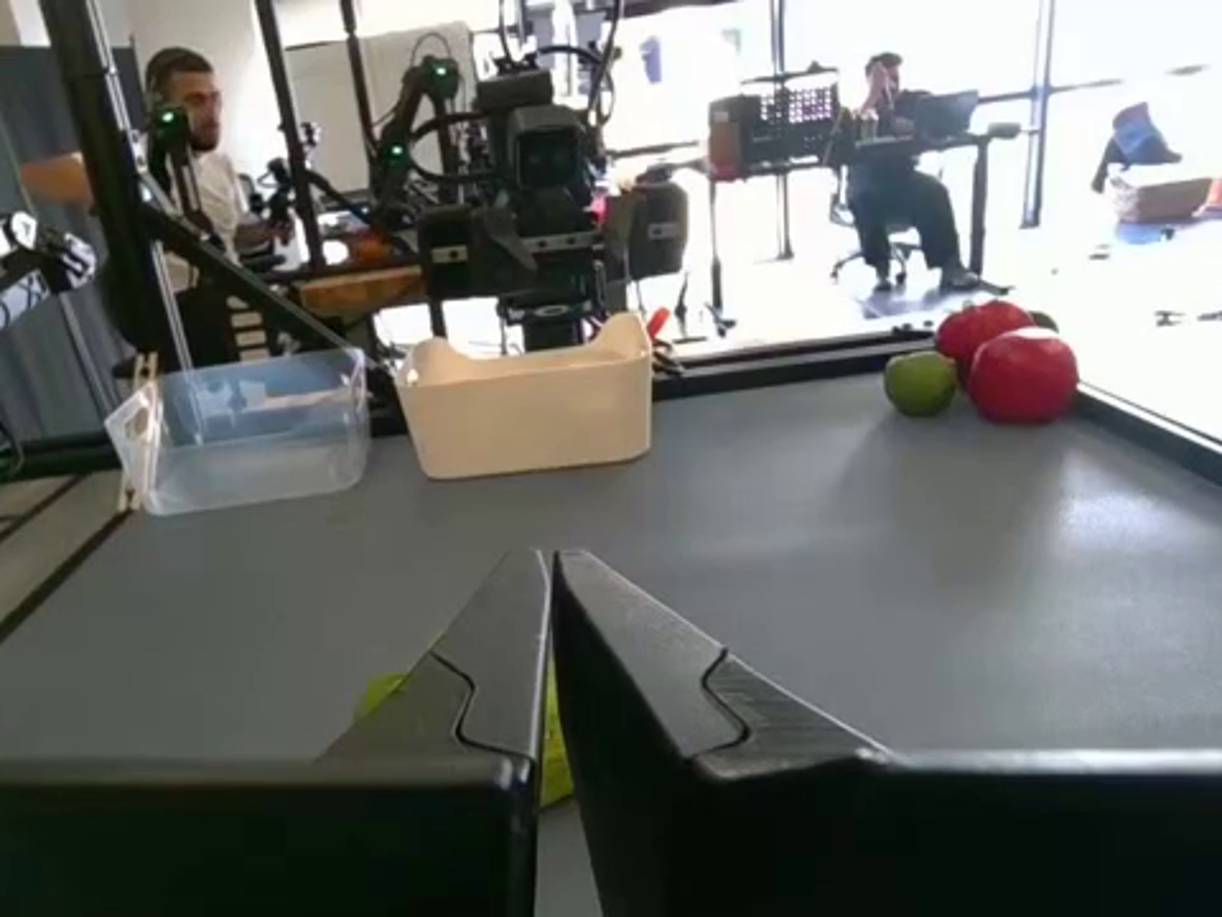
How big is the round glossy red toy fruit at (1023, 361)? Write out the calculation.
Real span ≈ 6.3 cm
Opposite edges: (1023, 329), (1023, 421)
Span in the image = 421 − 329 = 92 px
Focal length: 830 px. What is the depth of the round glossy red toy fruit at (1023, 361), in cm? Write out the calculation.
Depth = focal length × real span / span in the image = 830 × 6.3 / 92 = 56.8 cm
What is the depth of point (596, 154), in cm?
56.2
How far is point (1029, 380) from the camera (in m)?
0.55
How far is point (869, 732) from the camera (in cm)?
33.3
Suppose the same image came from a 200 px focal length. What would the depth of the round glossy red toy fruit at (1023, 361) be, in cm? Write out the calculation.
Depth = focal length × real span / span in the image = 200 × 6.3 / 92 = 13.7 cm
